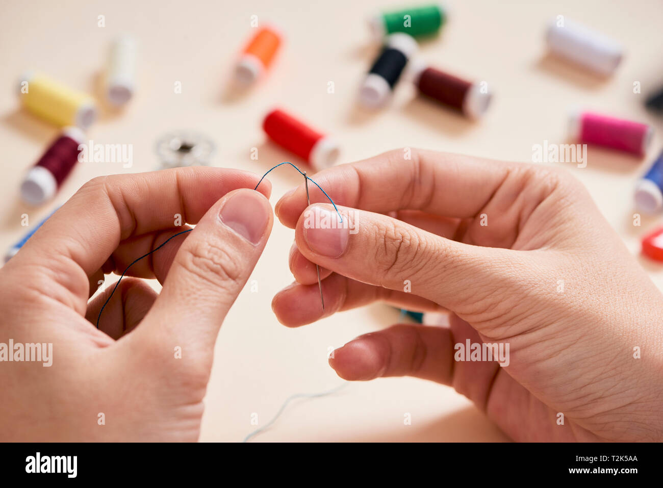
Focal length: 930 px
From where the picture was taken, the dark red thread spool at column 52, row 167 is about 34 cm away.
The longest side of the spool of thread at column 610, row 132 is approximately 3 cm.
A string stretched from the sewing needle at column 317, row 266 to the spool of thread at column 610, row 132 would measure 15 cm.
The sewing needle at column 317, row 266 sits 28 cm from the camera.
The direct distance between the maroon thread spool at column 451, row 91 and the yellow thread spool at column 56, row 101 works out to 16 cm.
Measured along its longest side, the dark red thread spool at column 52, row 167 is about 3 cm.
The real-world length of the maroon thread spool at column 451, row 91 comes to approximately 3 cm.
